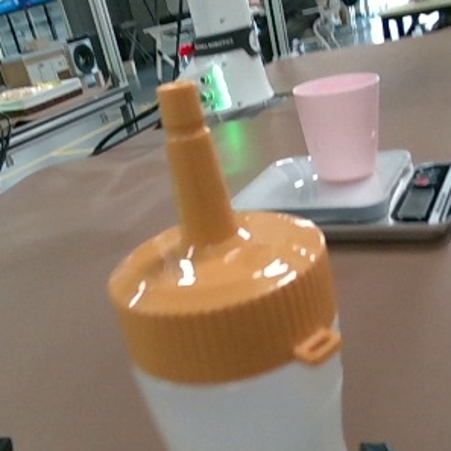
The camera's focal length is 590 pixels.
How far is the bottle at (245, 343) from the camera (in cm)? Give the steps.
Actual span ≈ 5.2 cm
Edge pixels: (131, 362), (339, 328)
Span in the image = √((339 − 131)² + (362 − 328)²) = 211 px
Depth = focal length × actual span ÷ span in the image = 590 × 5.2 ÷ 211 = 14.5 cm
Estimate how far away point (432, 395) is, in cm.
31.1
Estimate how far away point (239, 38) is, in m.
1.102
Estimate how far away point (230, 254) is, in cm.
14.1
